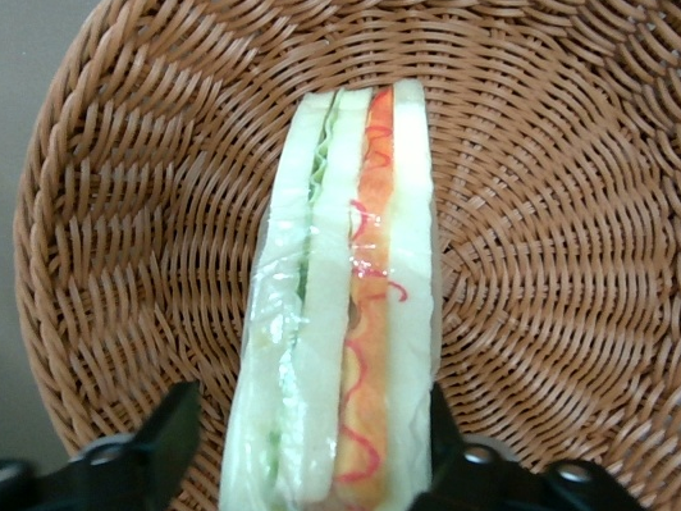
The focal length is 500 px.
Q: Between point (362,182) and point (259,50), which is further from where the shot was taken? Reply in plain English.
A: Checking point (259,50) against point (362,182), the farther from the camera turns out to be point (259,50).
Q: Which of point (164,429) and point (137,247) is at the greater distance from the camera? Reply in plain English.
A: Of point (164,429) and point (137,247), the one sitting further away is point (137,247).
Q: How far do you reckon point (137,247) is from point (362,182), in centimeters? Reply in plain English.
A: Going straight from point (137,247) to point (362,182) covers 11 centimeters.
